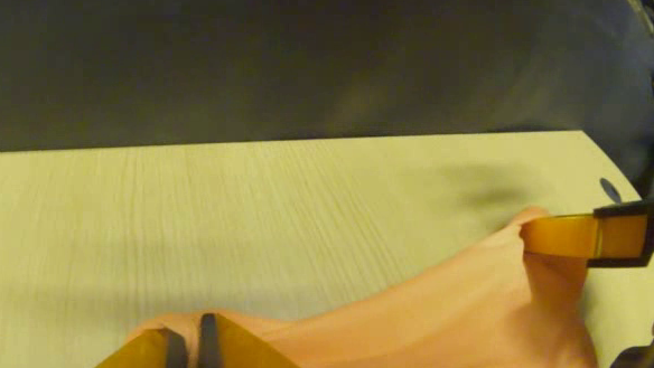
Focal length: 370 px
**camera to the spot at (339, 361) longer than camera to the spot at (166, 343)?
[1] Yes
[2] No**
1

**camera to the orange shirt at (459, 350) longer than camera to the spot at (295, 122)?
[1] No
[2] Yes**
1

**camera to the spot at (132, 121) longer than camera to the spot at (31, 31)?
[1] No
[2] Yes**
2

